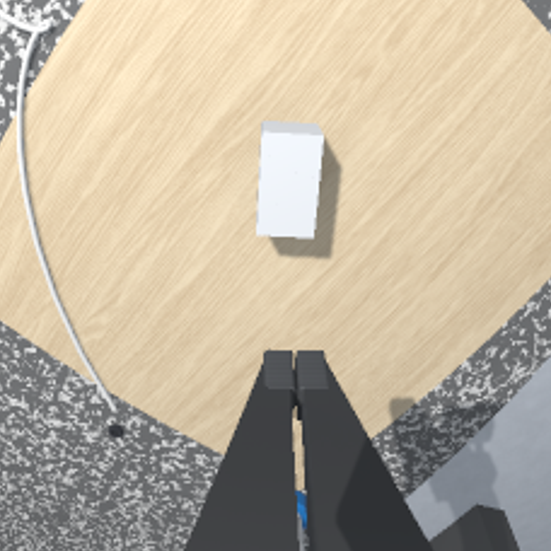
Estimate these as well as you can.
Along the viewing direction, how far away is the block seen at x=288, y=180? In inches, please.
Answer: Around 12.2 inches.
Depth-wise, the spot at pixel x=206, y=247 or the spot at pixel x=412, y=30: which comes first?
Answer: The spot at pixel x=412, y=30.
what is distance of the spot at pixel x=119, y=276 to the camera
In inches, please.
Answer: Around 15.0 inches.
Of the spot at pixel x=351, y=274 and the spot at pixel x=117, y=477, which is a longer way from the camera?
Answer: The spot at pixel x=117, y=477.
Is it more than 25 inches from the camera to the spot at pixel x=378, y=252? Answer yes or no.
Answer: No.
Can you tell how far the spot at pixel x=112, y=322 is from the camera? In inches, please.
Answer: Around 15.8 inches.
